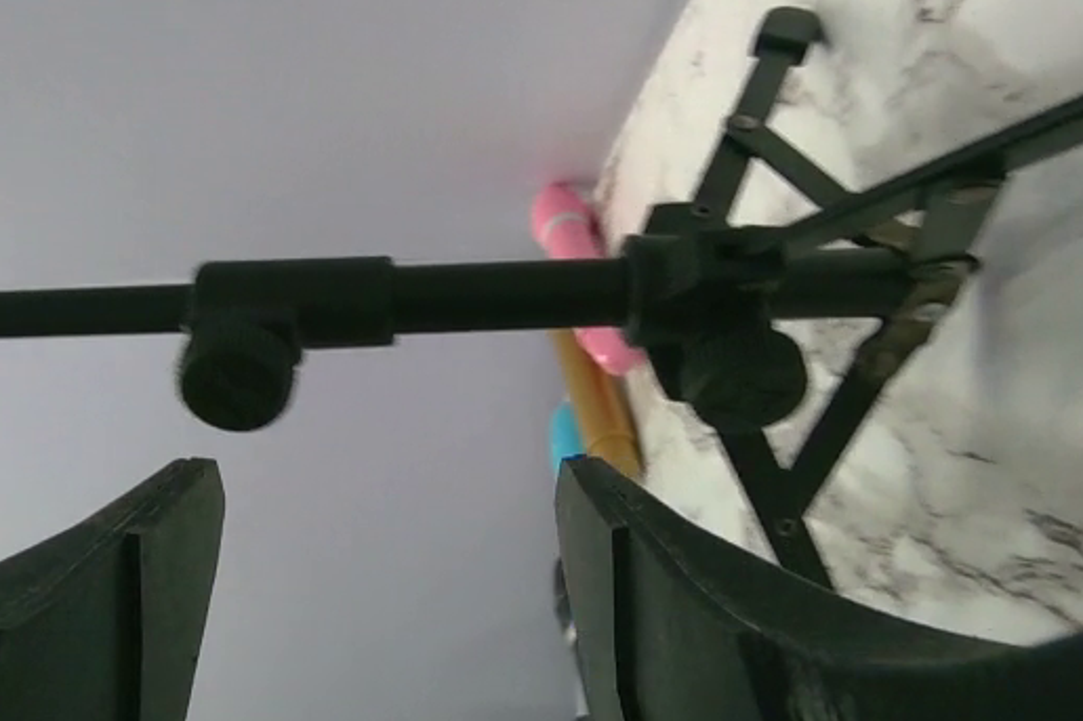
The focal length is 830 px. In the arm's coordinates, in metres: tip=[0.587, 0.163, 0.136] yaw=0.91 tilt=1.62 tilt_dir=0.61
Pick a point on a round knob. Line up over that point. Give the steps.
Round knob: pixel (238, 368)
Going straight down, the gripper lands at: (1060, 486)
Error right in the picture ~ 0.009 m, ignoring height (the point only appears left of the landing spot because of the viewpoint)
Error up in the picture ~ -0.015 m, ignoring height (the point only appears above the landing spot because of the viewpoint)
Picture right, in the arm's axes = (cos(yaw), sin(yaw)) = (cos(0.91), sin(0.91)) = (0.614, 0.790)
Picture up, in the arm's axes = (-sin(yaw), cos(yaw)) = (-0.790, 0.614)
Move = error right * picture right + error up * picture up = 0.009 * (0.614, 0.790) + (-0.015) * (-0.790, 0.614) = (0.017, -0.002) m
Goal = tip + move = (0.587, 0.163) + (0.017, -0.002) = (0.604, 0.161) m
Length of the move = sqrt(0.017**2 + (-0.002)**2) = 0.017 m
Lined up before the move (within 0.02 m)? 0.017 < 0.02, so yes
